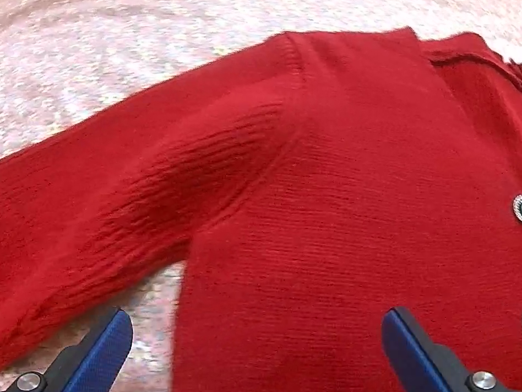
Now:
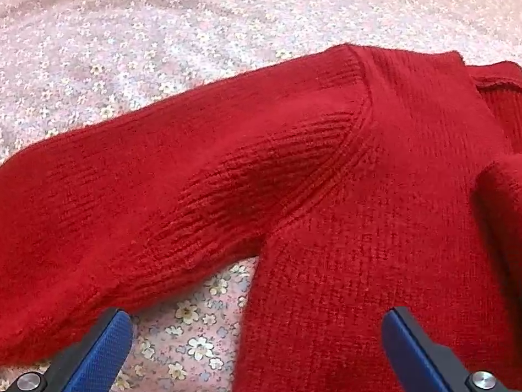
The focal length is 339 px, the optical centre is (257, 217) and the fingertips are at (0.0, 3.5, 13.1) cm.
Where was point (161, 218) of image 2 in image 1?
[86, 229]
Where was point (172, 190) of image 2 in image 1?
[98, 201]
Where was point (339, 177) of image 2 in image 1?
[267, 172]
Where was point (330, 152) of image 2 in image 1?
[256, 148]
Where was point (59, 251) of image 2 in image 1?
[11, 266]
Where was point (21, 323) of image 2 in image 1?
out of view
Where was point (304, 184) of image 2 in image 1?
[230, 183]
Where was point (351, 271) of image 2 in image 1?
[281, 269]
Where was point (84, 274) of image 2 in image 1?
[30, 287]
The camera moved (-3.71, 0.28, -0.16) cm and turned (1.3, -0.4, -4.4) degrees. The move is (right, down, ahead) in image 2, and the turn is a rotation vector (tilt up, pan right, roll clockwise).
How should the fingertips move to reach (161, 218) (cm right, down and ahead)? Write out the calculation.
Match in image 1: (86, 229)
Lens distortion: too large to triangulate
Depth by eye: about 15.3 cm
Right of the camera = (x - centre x) * depth / focal length = (161 - 257) * 15.3 / 339 = -4.3 cm
Down from the camera = (y - centre y) * depth / focal length = (218 - 217) * 15.3 / 339 = 0.0 cm
From the fingertips = (right, down, depth) - fingertips = (-4.3, 0.0, 15.3) - (0.0, 3.5, 13.1) = (-4.3, -3.5, 2.2) cm
Would closing now pinch that exact spot? no
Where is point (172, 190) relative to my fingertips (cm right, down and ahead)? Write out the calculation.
Match in image 1: (98, 201)
Lens distortion: too large to triangulate
Depth by eye: about 16.2 cm
Right of the camera = (x - centre x) * depth / focal length = (172 - 257) * 16.2 / 339 = -4.1 cm
Down from the camera = (y - centre y) * depth / focal length = (190 - 217) * 16.2 / 339 = -1.3 cm
From the fingertips = (right, down, depth) - fingertips = (-4.1, -1.3, 16.2) - (0.0, 3.5, 13.1) = (-4.1, -4.8, 3.1) cm
Would closing now pinch that exact spot? no
